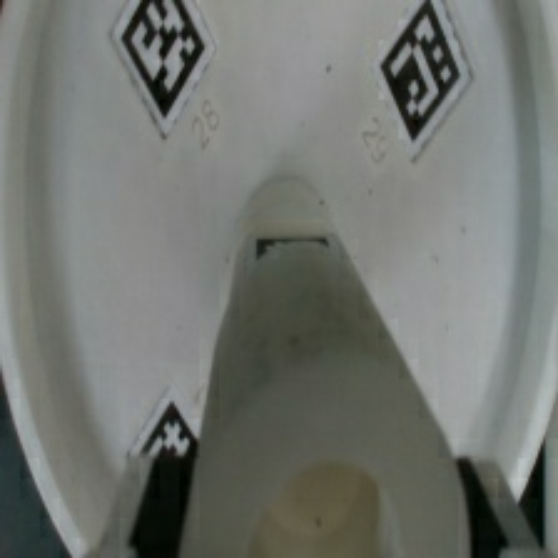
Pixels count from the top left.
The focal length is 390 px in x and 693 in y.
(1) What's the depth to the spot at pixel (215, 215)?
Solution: 14.4 cm
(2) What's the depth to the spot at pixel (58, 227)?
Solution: 14.3 cm
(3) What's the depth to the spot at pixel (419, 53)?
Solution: 13.6 cm
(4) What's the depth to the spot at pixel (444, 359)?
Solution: 15.6 cm
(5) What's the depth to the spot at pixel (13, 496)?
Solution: 16.4 cm
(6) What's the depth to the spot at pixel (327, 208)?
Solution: 14.4 cm
